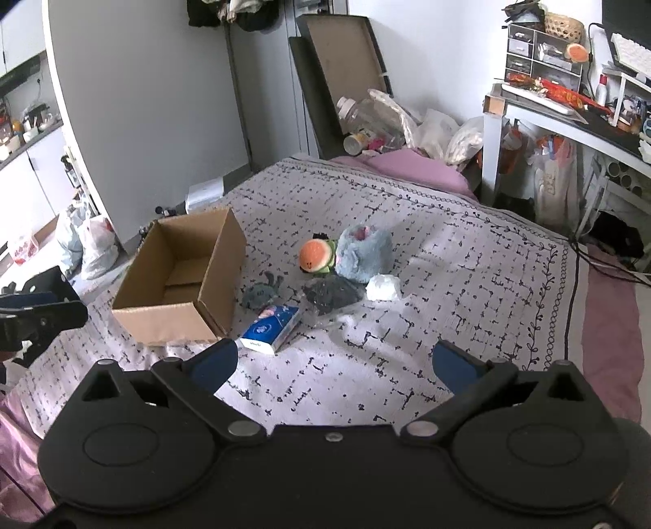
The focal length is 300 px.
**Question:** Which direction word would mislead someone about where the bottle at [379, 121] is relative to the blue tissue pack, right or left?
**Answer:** Left

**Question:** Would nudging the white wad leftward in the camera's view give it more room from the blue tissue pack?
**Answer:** No

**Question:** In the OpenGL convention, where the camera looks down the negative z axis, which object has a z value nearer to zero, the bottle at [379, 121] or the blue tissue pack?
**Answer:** The blue tissue pack

